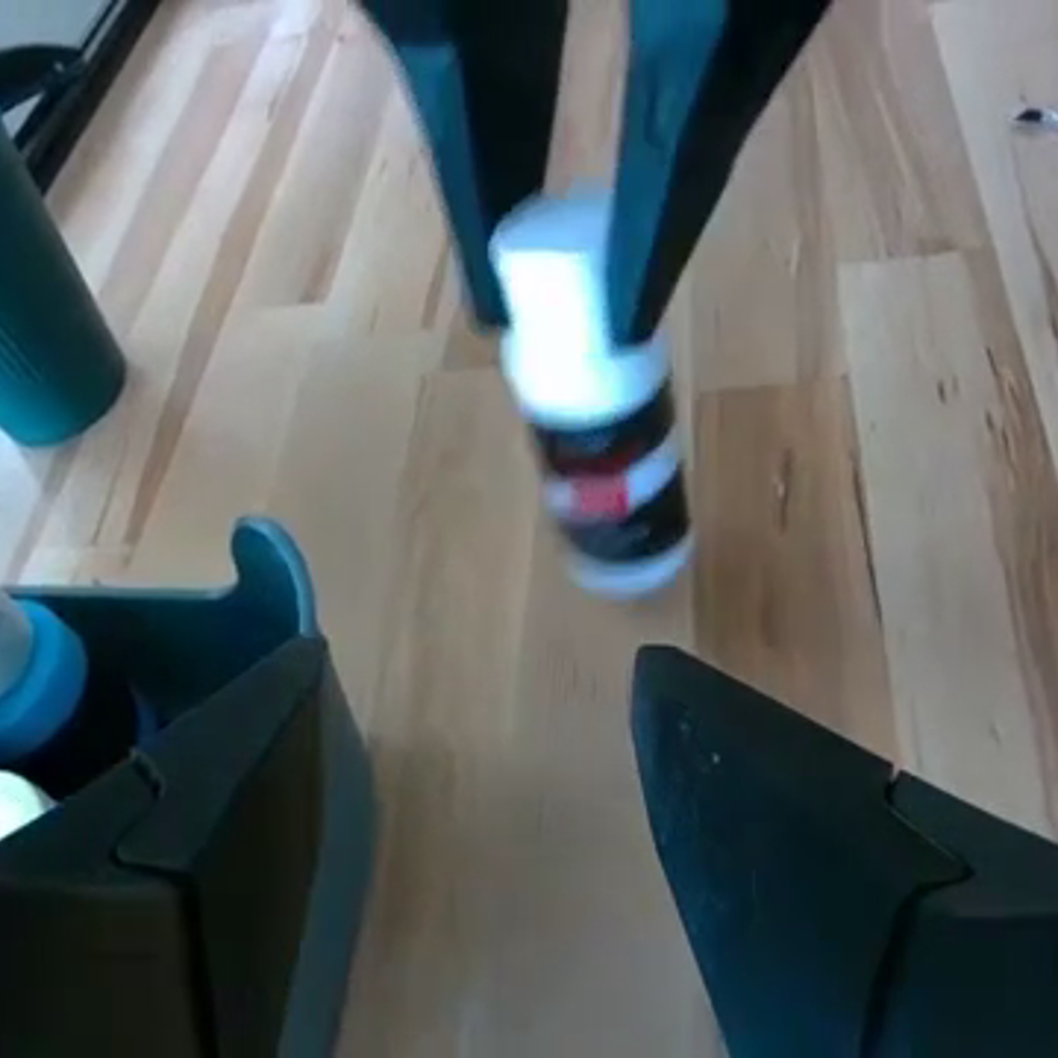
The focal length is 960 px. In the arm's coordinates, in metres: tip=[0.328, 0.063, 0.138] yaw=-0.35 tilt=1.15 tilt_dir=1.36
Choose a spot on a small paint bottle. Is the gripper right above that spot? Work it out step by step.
Small paint bottle: pixel (589, 398)
Spot straight below the gripper: (633, 1037)
Gap right in the picture ≈ 0.019 m (measured parallel to the ground, though from here the point appears left of the landing spot)
Gap up in the picture ≈ 0.093 m
Picture right, in the arm's axes = (cos(yaw), sin(yaw)) = (cos(-0.35), sin(-0.35)) = (0.939, -0.343)
Picture up, in the arm's axes = (-sin(yaw), cos(yaw)) = (0.343, 0.939)
Move = gap right × picture right + gap up × picture up = 0.019 × (0.939, -0.343) + 0.093 × (0.343, 0.939) = (0.050, 0.081) m
Target = tip + move = (0.328, 0.063) + (0.050, 0.081) = (0.378, 0.144) m
Length of the move = √(0.050² + 0.081²) = 0.095 m
Lined up (within 0.02 m)? 0.095 ≥ 0.02, so no
